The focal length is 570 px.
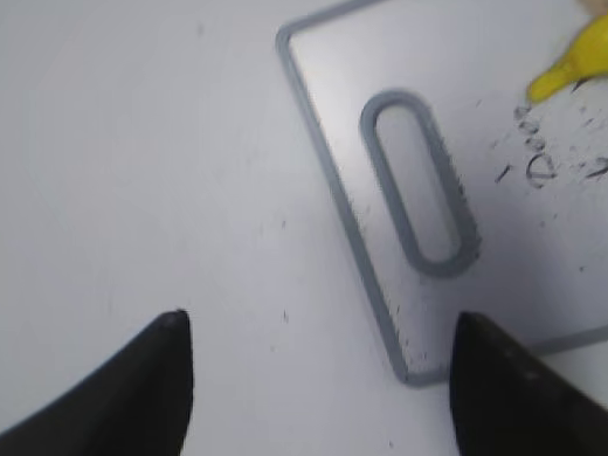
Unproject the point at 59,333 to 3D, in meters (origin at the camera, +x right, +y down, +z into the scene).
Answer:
(-0.151, 0.065, 0.363)

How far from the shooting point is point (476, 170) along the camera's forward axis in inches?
12.17

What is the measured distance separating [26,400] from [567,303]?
329mm

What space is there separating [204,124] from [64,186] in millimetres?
95

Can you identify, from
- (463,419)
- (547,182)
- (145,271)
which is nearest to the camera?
(463,419)

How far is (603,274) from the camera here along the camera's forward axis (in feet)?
1.003

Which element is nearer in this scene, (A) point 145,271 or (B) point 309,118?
(B) point 309,118

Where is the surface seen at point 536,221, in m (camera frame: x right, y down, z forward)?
(0.124, -0.004, 0.307)

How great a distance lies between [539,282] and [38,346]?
0.987 ft

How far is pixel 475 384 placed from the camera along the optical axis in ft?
0.346

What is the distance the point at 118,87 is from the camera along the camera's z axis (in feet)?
1.117

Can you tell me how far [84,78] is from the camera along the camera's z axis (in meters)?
0.343

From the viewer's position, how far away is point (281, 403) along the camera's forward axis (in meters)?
0.347

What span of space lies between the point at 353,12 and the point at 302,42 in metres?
0.033

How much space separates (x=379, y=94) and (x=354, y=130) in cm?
2.4

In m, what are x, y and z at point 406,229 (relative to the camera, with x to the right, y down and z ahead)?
(0.057, 0.001, 0.320)

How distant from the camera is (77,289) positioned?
0.358 metres

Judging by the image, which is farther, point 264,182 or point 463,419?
point 264,182

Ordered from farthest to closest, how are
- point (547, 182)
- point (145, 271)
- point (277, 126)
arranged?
point (145, 271), point (277, 126), point (547, 182)

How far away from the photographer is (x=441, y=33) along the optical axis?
1.000 ft

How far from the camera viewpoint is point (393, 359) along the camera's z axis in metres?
0.328

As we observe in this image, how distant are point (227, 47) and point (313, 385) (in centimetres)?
20.4
